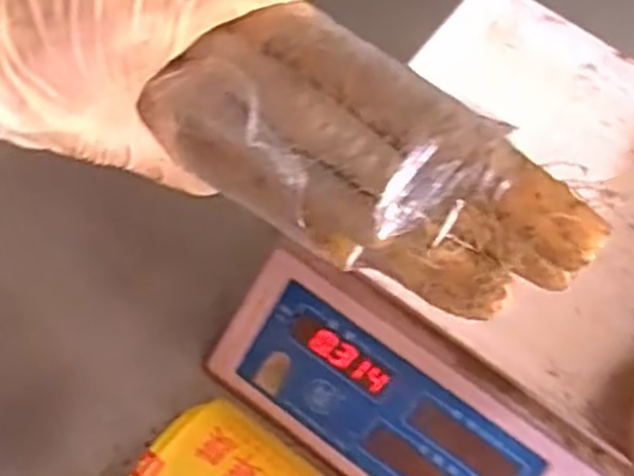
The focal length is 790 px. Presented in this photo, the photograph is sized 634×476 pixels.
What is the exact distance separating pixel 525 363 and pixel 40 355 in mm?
316

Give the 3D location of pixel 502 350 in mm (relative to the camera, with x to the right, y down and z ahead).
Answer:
(98, 59, 422)

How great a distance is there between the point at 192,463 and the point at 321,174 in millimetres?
187

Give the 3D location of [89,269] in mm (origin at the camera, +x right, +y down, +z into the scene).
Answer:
(-156, 21, 546)

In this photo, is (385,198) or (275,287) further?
(275,287)

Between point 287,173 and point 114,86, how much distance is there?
0.078 m

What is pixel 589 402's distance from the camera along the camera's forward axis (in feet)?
1.383

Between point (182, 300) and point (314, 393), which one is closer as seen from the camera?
point (314, 393)

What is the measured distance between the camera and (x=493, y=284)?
1.037ft

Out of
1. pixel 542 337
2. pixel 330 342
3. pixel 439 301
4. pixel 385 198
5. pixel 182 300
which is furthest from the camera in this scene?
pixel 182 300

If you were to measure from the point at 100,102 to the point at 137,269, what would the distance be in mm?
239

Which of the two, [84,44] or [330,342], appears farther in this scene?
[330,342]

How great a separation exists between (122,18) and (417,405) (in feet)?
0.911

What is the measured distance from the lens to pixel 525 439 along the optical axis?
0.446 m

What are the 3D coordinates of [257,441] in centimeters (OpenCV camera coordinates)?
(-3.2, 10.9, 43.0)

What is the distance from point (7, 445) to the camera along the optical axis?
0.510 metres

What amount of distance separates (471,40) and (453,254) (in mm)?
239

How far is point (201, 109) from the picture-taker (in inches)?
13.00

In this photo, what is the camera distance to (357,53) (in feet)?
1.031

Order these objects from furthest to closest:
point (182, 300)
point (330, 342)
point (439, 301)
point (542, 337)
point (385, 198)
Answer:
point (182, 300)
point (330, 342)
point (542, 337)
point (439, 301)
point (385, 198)

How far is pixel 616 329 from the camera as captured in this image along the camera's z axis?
444 millimetres

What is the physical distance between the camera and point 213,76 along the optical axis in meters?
0.321

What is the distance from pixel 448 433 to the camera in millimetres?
463
